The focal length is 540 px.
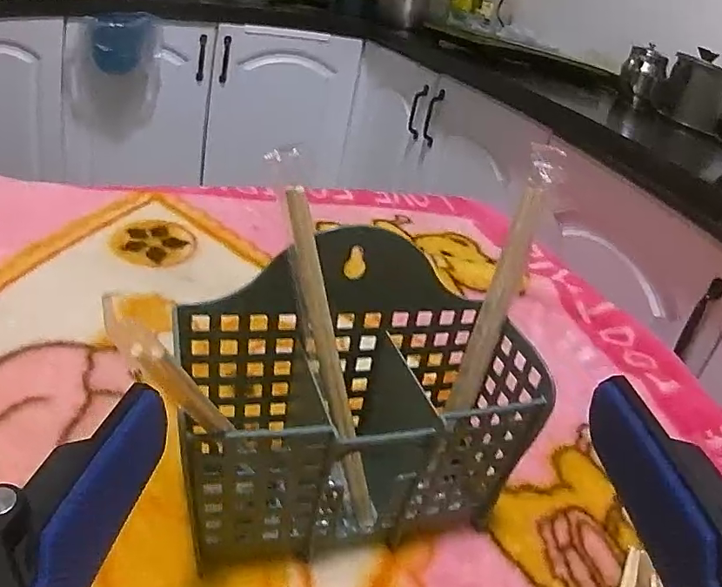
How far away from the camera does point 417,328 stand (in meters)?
0.295

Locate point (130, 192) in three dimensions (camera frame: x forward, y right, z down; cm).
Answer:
(59.1, -27.6, -11.7)

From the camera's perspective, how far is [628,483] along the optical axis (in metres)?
0.093

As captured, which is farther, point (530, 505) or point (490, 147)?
point (490, 147)

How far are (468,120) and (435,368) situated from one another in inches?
29.66

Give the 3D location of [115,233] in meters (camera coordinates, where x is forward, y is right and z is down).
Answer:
(0.509, -0.253, -0.057)

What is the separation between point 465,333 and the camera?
31.0cm

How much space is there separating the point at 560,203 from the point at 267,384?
1.950 ft

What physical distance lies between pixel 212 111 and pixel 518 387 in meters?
1.302

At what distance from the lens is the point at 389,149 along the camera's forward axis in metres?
1.275

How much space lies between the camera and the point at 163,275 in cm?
46.5

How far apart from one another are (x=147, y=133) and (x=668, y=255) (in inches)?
50.32

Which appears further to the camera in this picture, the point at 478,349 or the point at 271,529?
the point at 478,349

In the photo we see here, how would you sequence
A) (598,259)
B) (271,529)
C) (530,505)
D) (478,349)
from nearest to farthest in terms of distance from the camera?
(271,529)
(478,349)
(530,505)
(598,259)

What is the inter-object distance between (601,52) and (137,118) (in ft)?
4.198

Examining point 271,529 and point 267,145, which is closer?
point 271,529

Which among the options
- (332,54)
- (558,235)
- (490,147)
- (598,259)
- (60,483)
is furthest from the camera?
(332,54)

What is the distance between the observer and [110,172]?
1357 millimetres

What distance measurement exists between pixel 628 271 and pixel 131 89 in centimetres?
123.6

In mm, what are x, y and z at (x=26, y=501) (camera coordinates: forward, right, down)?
(70, -54, 35)

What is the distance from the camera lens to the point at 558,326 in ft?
1.715

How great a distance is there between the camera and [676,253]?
21.59 inches

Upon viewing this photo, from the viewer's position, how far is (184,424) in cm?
19.1
